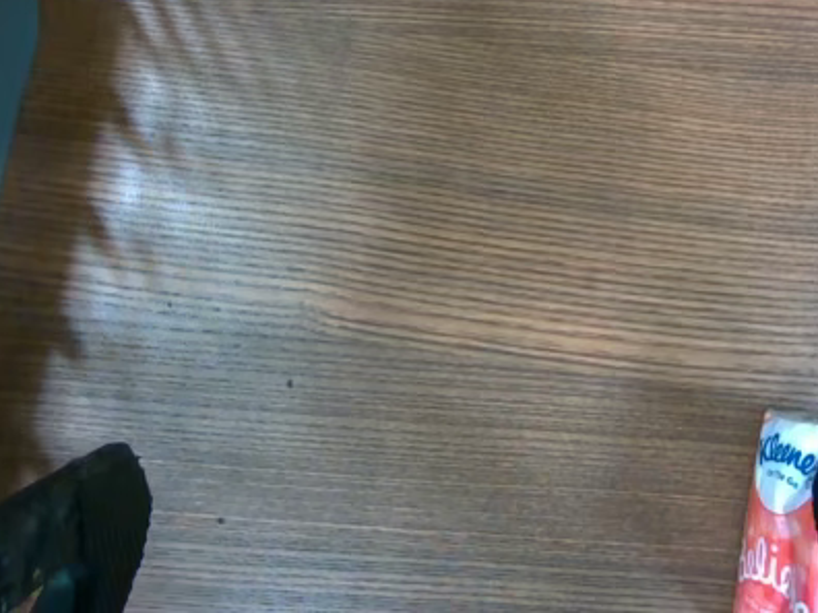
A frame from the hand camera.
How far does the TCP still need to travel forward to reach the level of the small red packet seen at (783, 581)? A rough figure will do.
5 centimetres.
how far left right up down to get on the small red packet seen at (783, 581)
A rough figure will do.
Right: 8 centimetres and down: 8 centimetres.
